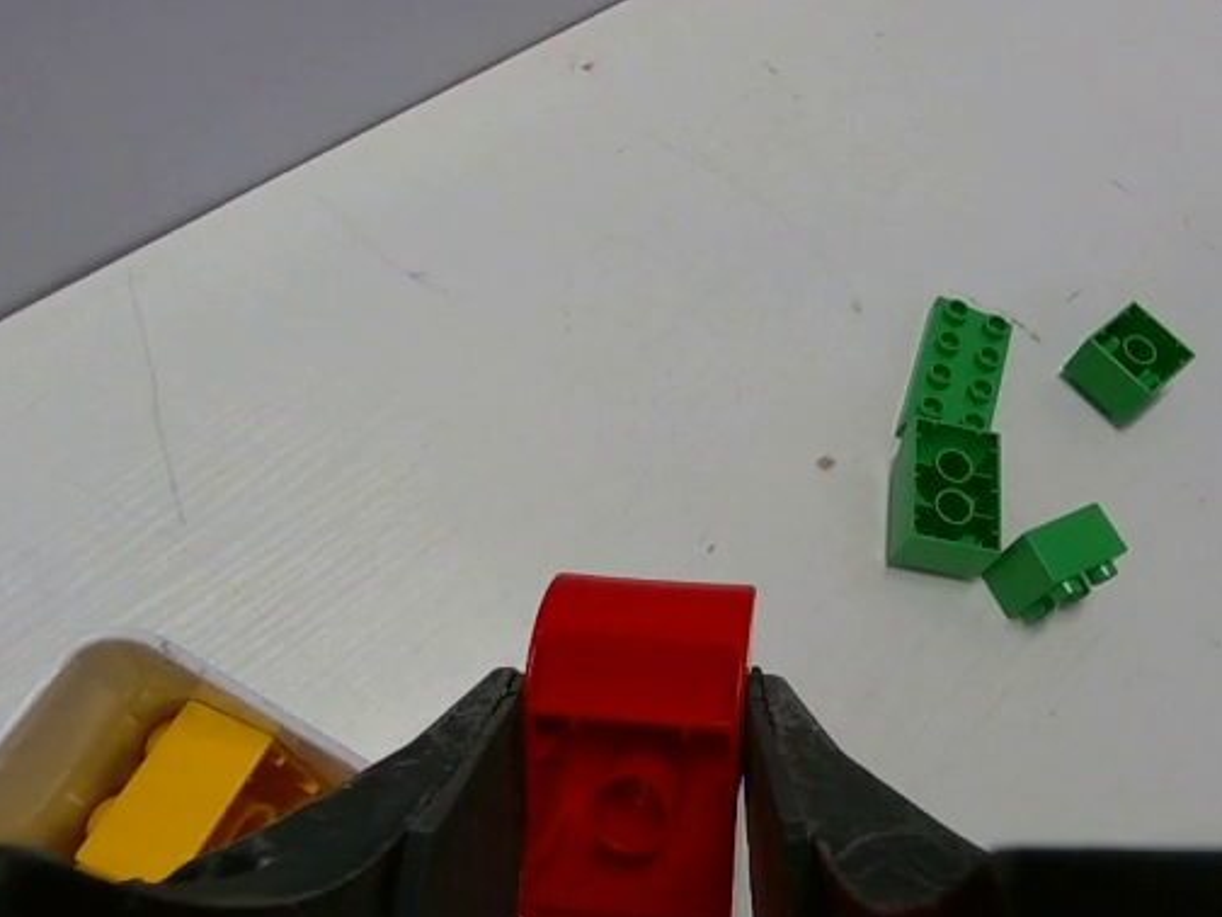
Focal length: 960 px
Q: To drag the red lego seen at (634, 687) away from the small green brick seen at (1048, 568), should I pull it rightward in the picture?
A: no
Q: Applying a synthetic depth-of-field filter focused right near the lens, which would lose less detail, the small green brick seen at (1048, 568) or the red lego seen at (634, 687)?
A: the red lego
